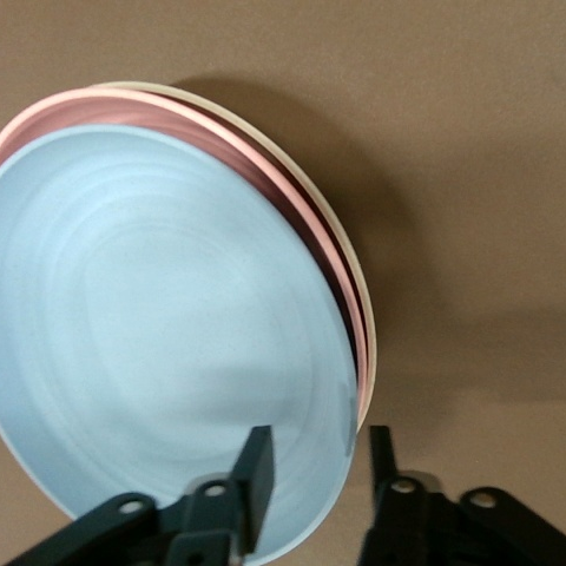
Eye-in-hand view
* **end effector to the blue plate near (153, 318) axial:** 0.044 metres
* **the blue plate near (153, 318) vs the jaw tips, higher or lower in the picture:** higher
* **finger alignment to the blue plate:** 0.076 metres left; 0.040 metres up
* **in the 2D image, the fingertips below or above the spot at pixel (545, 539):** above
